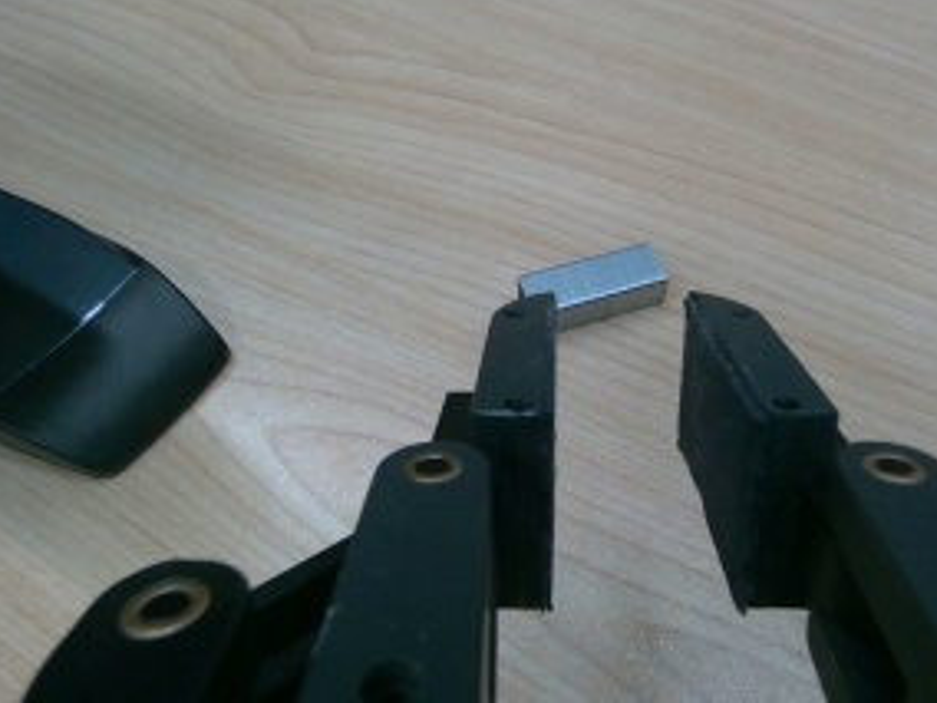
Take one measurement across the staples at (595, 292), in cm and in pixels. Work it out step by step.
True size ~ 1.5 cm
Edge pixels: (586, 257), (602, 318)
Apparent size = sqrt((602 - 586)**2 + (318 - 257)**2) = 63 px
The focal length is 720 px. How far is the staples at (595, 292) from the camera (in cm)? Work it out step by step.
Depth = focal length * true size / apparent size = 720 * 1.5 / 63 = 17.1 cm
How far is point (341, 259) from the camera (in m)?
0.188
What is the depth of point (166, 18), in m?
0.251
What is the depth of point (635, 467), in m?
0.156
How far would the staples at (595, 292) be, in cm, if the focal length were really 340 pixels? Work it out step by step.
Depth = focal length * true size / apparent size = 340 * 1.5 / 63 = 8.1 cm
